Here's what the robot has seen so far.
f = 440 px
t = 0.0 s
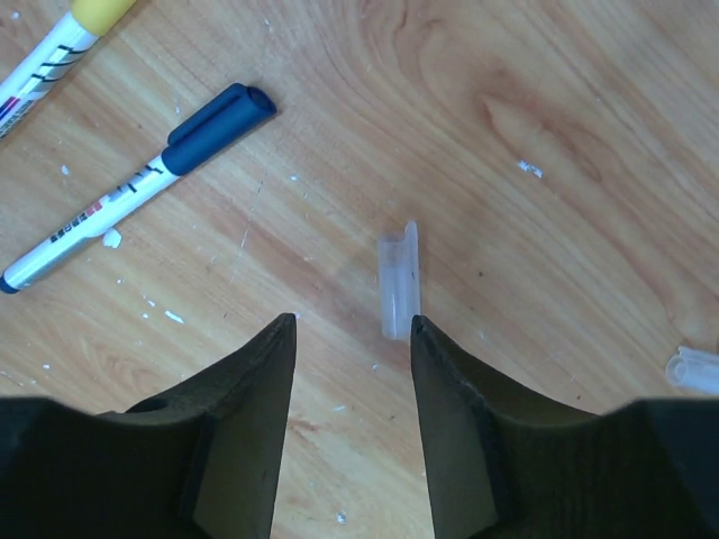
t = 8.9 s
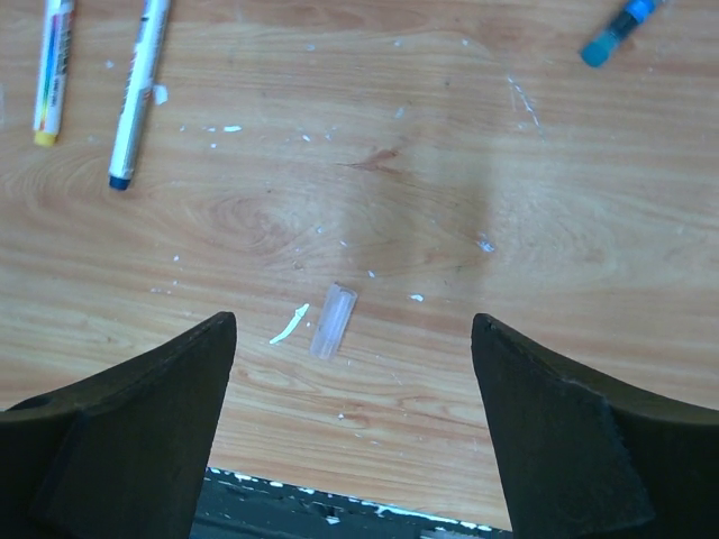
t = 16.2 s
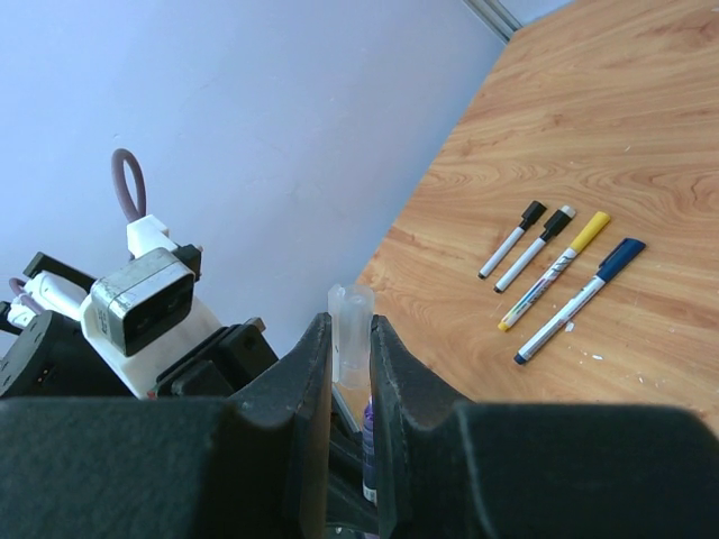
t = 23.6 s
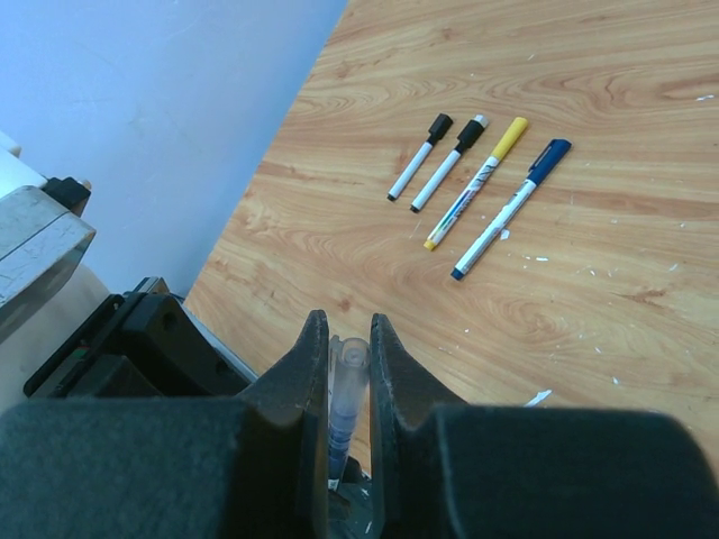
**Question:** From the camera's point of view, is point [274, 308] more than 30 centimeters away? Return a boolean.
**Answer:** true

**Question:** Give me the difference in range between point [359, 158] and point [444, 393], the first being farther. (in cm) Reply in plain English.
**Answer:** The range offset of point [359, 158] beyond point [444, 393] is 45.6 centimeters.

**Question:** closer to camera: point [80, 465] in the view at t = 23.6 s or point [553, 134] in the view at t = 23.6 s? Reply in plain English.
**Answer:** Between point [80, 465] in the view at t = 23.6 s and point [553, 134] in the view at t = 23.6 s, the one that comes first in depth is point [80, 465] in the view at t = 23.6 s.

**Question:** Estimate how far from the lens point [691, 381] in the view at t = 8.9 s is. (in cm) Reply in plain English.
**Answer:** The estimated depth of point [691, 381] in the view at t = 8.9 s from the camera is 21.3 centimeters.

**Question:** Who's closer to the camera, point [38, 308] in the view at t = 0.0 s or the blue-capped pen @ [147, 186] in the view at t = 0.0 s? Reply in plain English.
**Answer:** For point [38, 308] in the view at t = 0.0 s versus the blue-capped pen @ [147, 186] in the view at t = 0.0 s, closer to the camera is the blue-capped pen @ [147, 186] in the view at t = 0.0 s.

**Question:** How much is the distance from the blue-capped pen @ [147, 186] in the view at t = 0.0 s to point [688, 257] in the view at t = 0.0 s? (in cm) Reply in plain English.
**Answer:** Measured point to point, the blue-capped pen @ [147, 186] in the view at t = 0.0 s and point [688, 257] in the view at t = 0.0 s are 19.0 centimeters apart.

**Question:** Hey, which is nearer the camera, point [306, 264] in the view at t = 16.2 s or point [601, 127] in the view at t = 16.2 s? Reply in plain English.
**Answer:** Of the two, point [306, 264] in the view at t = 16.2 s and point [601, 127] in the view at t = 16.2 s, the one nearest the camera is point [601, 127] in the view at t = 16.2 s.

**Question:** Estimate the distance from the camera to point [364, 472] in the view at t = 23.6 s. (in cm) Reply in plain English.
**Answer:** The camera depth at point [364, 472] in the view at t = 23.6 s is 35.2 centimeters.

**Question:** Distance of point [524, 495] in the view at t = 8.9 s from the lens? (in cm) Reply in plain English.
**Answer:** Point [524, 495] in the view at t = 8.9 s appears at a camera distance of 10.5 centimeters.

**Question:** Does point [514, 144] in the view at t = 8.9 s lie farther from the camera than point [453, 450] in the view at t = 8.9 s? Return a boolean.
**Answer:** false

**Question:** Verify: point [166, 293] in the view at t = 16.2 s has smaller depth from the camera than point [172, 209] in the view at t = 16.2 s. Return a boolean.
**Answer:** true

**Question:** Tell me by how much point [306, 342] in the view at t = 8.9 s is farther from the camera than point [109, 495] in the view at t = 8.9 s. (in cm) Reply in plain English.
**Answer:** Along the depth axis, point [306, 342] in the view at t = 8.9 s lies beyond point [109, 495] in the view at t = 8.9 s by 16.9 centimeters.

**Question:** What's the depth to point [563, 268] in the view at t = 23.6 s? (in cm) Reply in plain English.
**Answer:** The distance between the camera and point [563, 268] in the view at t = 23.6 s comes out to 31.4 centimeters.

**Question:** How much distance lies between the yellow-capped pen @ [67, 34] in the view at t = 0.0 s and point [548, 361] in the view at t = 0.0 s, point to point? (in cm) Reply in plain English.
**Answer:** The straight-line distance between the yellow-capped pen @ [67, 34] in the view at t = 0.0 s and point [548, 361] in the view at t = 0.0 s is 20.4 centimeters.

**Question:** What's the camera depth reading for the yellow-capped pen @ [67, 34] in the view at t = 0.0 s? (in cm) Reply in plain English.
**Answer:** The camera sees the yellow-capped pen @ [67, 34] in the view at t = 0.0 s at a depth of 13.5 centimeters.

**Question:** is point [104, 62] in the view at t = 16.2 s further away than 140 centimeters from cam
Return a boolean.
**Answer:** false

